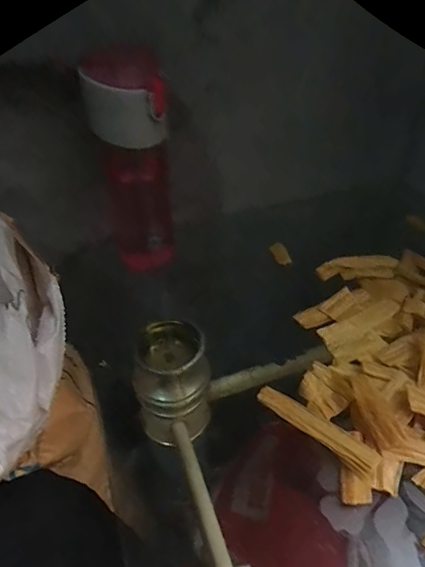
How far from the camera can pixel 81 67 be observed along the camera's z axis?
1.151 feet

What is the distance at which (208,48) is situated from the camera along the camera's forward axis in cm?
45.6

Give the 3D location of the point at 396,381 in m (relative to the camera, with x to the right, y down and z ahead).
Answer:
(0.155, 0.082, 0.354)

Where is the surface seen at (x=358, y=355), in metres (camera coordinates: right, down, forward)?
(0.134, 0.067, 0.387)

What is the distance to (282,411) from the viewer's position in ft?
1.125

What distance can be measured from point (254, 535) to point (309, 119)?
1.768 feet

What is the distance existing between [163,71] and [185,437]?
0.373m

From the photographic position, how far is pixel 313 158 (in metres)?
0.602

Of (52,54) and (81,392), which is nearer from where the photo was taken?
(52,54)

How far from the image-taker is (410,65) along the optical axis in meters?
0.546

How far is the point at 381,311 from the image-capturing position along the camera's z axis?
0.419 meters

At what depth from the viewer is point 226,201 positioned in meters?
0.575

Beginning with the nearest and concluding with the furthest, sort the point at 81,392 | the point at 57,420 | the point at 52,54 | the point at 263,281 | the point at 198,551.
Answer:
the point at 52,54 < the point at 57,420 < the point at 81,392 < the point at 198,551 < the point at 263,281

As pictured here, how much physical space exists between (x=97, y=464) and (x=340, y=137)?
1.715 ft

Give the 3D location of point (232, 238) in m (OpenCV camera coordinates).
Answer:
(0.029, -0.064, 0.604)

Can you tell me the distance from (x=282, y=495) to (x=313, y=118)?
494 millimetres

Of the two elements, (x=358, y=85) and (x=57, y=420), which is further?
(x=358, y=85)

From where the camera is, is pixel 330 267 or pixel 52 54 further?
pixel 330 267

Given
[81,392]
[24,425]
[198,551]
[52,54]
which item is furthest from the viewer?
[198,551]

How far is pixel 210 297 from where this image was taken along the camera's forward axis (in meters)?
0.628

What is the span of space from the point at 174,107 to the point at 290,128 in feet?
0.638

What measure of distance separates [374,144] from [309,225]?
14.4cm

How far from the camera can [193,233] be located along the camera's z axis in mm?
560
